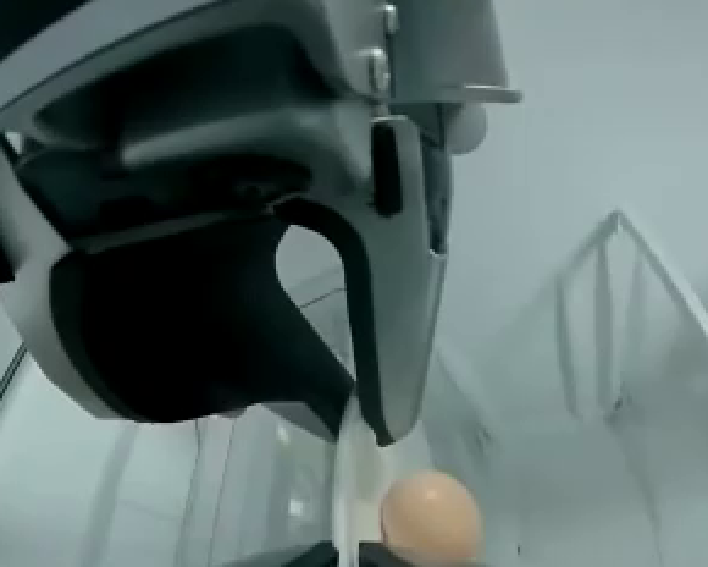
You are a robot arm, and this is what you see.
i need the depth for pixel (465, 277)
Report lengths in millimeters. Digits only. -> 251
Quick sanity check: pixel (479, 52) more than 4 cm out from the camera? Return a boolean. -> true
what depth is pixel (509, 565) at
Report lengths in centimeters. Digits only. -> 29.7
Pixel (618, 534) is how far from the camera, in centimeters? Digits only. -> 27.0
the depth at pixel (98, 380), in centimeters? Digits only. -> 8.0
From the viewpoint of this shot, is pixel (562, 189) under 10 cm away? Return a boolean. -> false
